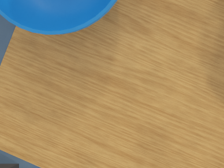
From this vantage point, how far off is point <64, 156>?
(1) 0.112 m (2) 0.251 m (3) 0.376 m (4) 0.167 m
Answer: 3
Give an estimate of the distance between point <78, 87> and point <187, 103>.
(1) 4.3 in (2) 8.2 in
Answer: 1
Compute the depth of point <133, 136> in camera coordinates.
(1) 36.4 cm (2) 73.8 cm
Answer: 1
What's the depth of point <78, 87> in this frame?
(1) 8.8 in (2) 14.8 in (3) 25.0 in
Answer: 2
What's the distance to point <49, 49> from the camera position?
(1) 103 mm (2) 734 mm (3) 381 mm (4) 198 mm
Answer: 3
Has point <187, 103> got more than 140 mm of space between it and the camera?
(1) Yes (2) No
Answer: 1
